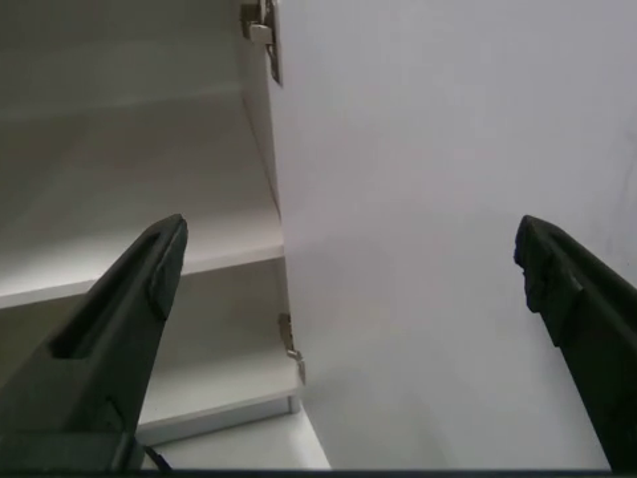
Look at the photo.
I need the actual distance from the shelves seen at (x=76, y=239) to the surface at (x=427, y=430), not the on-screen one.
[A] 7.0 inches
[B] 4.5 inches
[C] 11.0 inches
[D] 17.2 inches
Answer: D
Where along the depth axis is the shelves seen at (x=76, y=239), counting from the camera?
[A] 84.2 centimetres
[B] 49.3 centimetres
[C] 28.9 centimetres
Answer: B
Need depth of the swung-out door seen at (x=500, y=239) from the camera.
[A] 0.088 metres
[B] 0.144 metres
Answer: B
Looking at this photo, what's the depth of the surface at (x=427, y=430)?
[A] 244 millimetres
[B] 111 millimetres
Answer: A
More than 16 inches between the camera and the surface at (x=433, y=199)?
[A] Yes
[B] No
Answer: B
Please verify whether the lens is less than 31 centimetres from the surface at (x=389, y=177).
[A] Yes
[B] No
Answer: A
